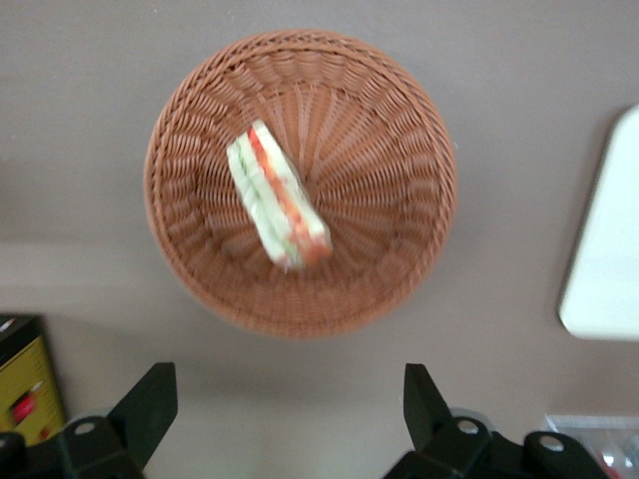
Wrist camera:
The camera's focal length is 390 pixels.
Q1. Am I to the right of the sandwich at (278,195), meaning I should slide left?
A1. Yes

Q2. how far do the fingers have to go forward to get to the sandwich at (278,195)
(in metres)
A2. About 0.173 metres along the axis.

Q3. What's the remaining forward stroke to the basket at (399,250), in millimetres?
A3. 256 millimetres along the approach axis.

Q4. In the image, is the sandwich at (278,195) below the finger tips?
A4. No.

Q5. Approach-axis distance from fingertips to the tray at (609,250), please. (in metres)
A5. Around 0.279 metres forward.

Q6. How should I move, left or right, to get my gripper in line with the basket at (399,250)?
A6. Right, that's it.

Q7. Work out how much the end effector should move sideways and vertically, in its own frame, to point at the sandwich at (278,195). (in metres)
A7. Shift 0.024 metres left and 0.066 metres up.

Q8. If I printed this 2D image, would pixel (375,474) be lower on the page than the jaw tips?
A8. Yes.

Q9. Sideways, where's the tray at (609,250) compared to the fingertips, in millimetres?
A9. Roughly 343 millimetres right.

